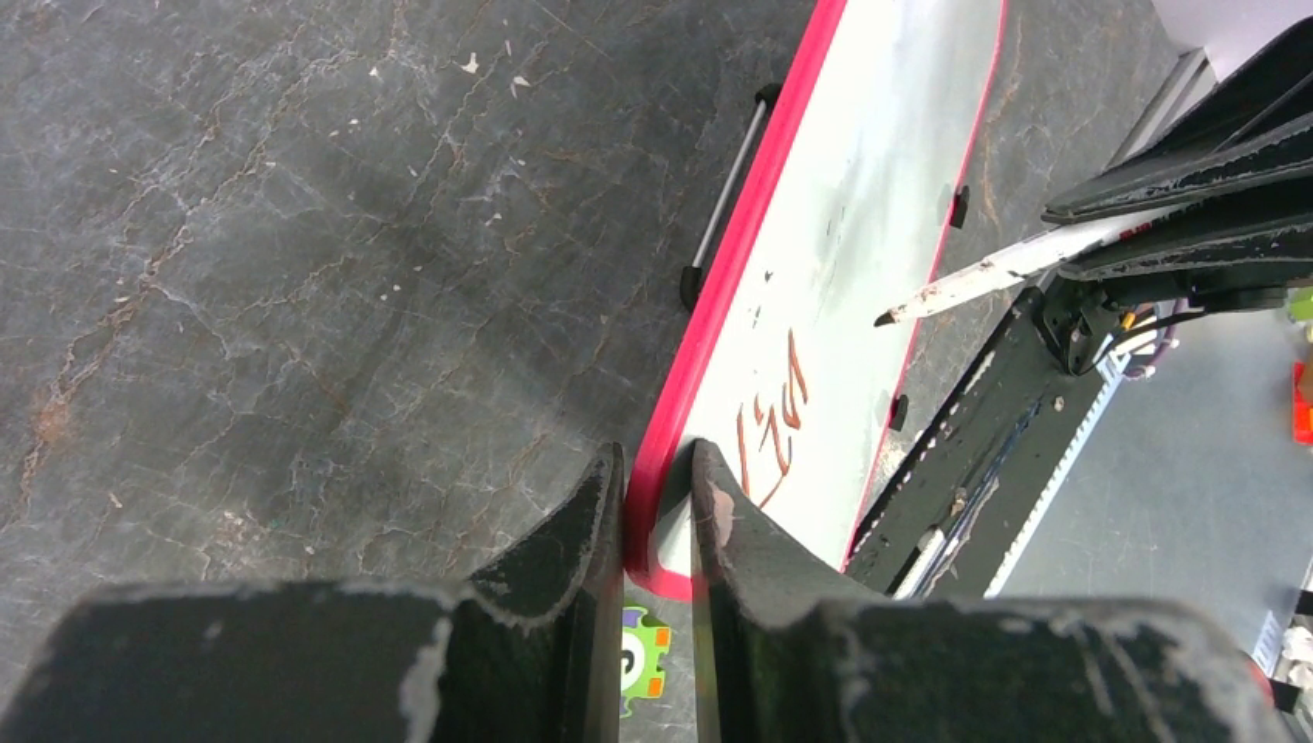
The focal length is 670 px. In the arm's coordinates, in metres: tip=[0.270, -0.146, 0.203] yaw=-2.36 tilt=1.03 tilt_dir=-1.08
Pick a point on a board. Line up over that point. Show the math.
Board: at (785, 370)
Where the gripper would land: (488, 442)
Offset right in the picture ≈ 0.049 m
Offset up in the picture ≈ 0.023 m
Picture right, in the arm's axes = (cos(yaw), sin(yaw)) = (cos(-2.36), sin(-2.36)) = (-0.710, -0.704)
Picture up, in the arm's axes = (-sin(yaw), cos(yaw)) = (0.704, -0.710)
Move = offset right × picture right + offset up × picture up = 0.049 × (-0.710, -0.704) + 0.023 × (0.704, -0.710) = (-0.019, -0.051) m
Target = tip + move = (0.270, -0.146) + (-0.019, -0.051) = (0.251, -0.197) m
Distance to move = √((-0.019)² + (-0.051)²) = 0.054 m
Lined up before moving (within 0.02 m)? 0.054 ≥ 0.02, so no
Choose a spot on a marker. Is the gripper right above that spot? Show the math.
Marker: at (1055, 246)
Where the gripper would land: (488, 442)
Offset right in the picture ≈ 0.106 m
Offset up in the picture ≈ 0.054 m
Picture right, in the arm's axes = (cos(yaw), sin(yaw)) = (cos(-2.36), sin(-2.36)) = (-0.710, -0.704)
Picture up, in the arm's axes = (-sin(yaw), cos(yaw)) = (0.704, -0.710)
Move = offset right × picture right + offset up × picture up = 0.106 × (-0.710, -0.704) + 0.054 × (0.704, -0.710) = (-0.037, -0.113) m
Target = tip + move = (0.270, -0.146) + (-0.037, -0.113) = (0.233, -0.259) m
Distance to move = √((-0.037)² + (-0.113)²) = 0.119 m
Lined up (within 0.02 m)? 0.119 ≥ 0.02, so no
